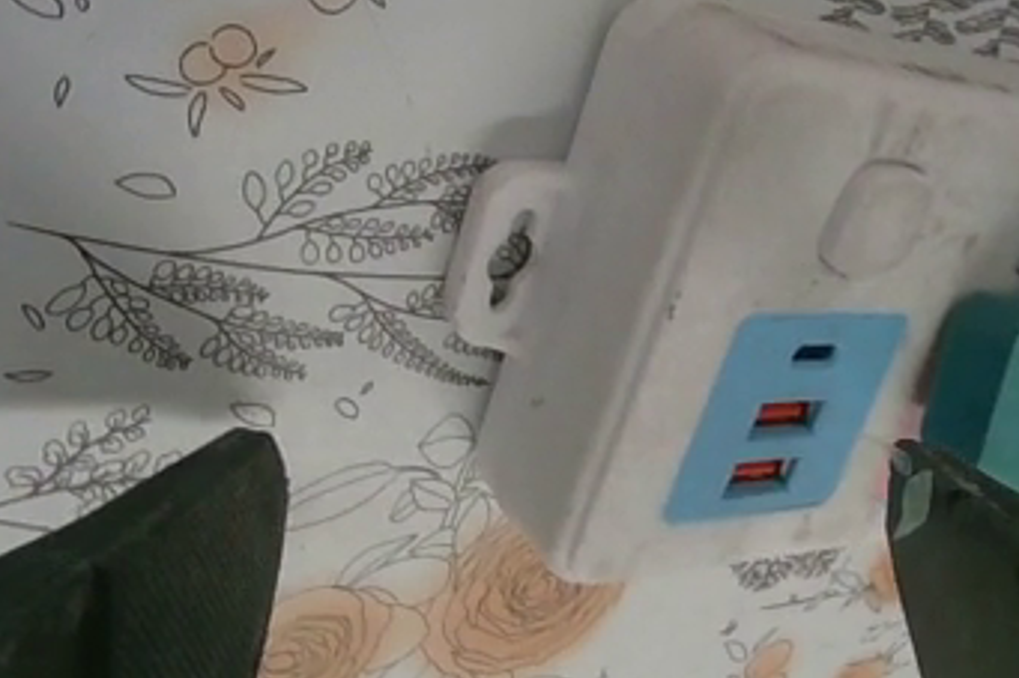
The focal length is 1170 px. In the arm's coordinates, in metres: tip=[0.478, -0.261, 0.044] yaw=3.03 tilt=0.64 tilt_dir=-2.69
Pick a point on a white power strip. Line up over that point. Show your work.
White power strip: pixel (757, 165)
Going straight down, the gripper lands at: (570, 446)
Gap right in the picture ≈ 0.022 m
Gap up in the picture ≈ 0.037 m
Picture right, in the arm's axes = (cos(yaw), sin(yaw)) = (cos(3.03), sin(3.03)) = (-0.994, 0.111)
Picture up, in the arm's axes = (-sin(yaw), cos(yaw)) = (-0.111, -0.994)
Move = gap right * picture right + gap up * picture up = 0.022 * (-0.994, 0.111) + 0.037 * (-0.111, -0.994) = (-0.026, -0.034) m
New position = tip + move = (0.478, -0.261) + (-0.026, -0.034) = (0.452, -0.295) m
Distance to move = sqrt((-0.026)^2 + (-0.034)^2) = 0.043 m
Lined up already (within 0.02 m)? 0.043 >= 0.02, so no
